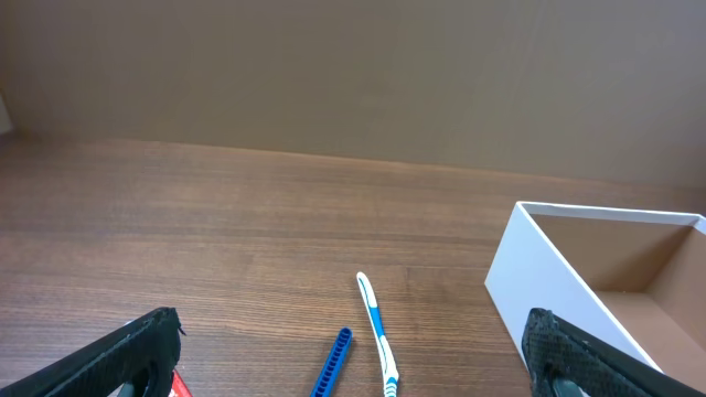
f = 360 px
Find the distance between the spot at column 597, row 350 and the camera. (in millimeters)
Around 69 millimeters
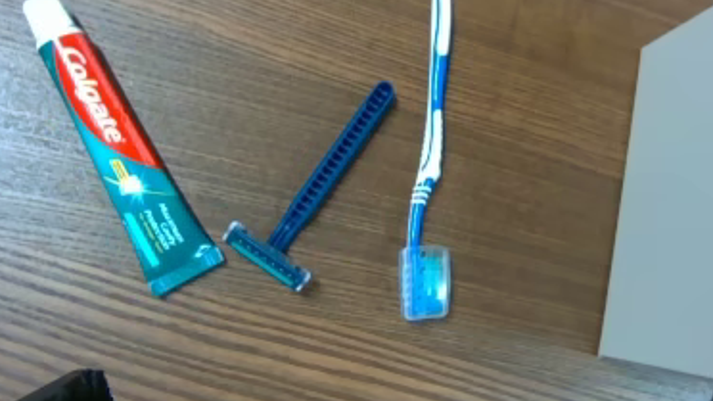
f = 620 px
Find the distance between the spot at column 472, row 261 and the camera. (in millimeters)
Around 324 millimeters
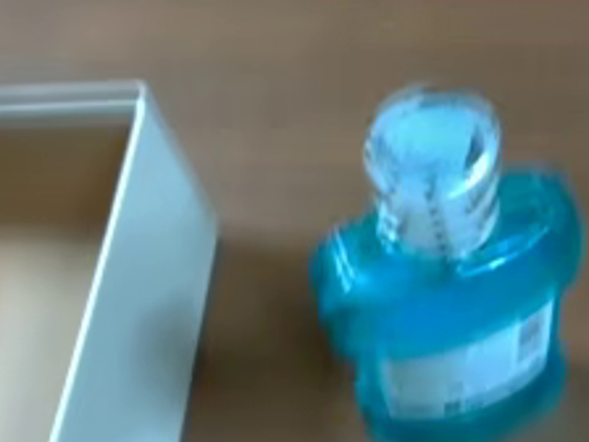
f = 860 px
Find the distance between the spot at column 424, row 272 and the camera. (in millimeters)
Around 221 millimeters
